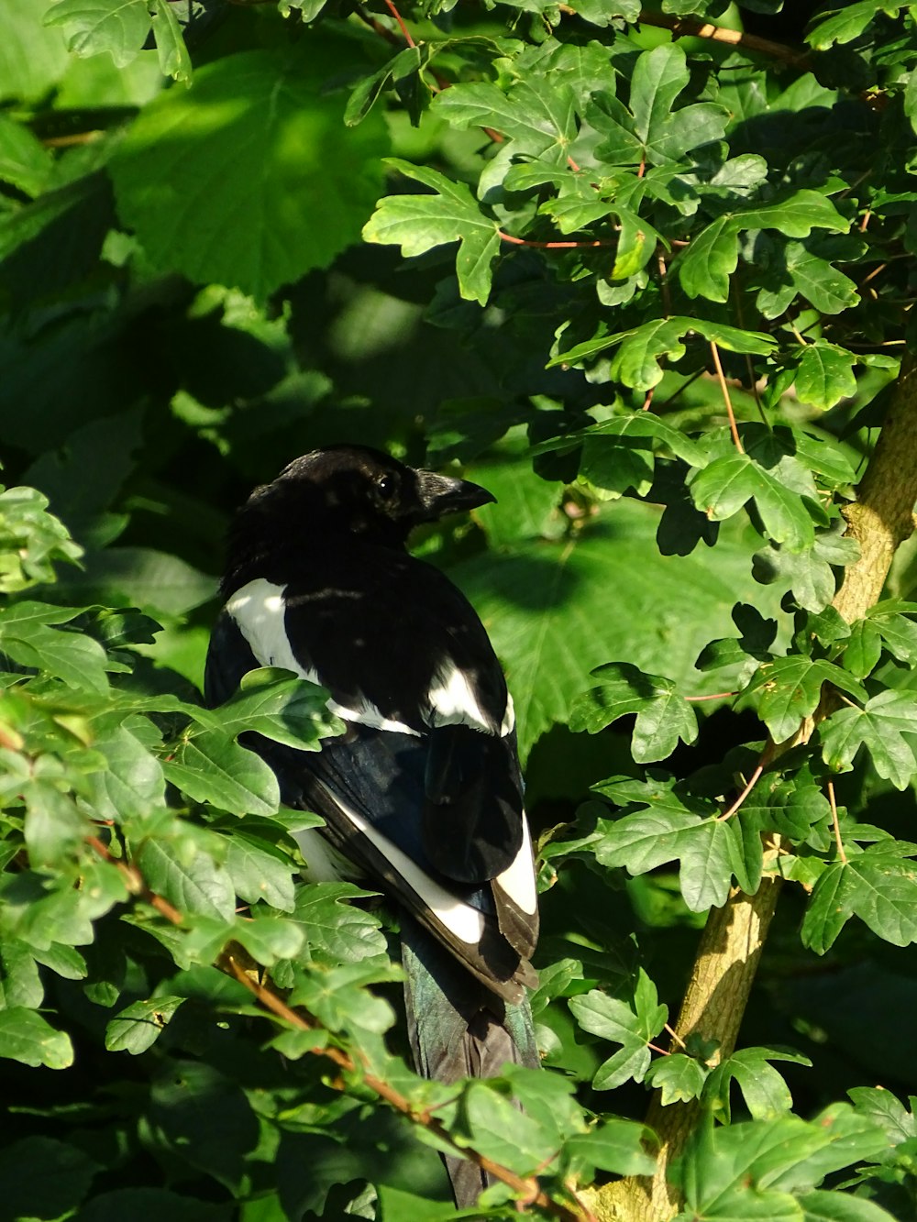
the magpie depth value ... 42.0 inches.
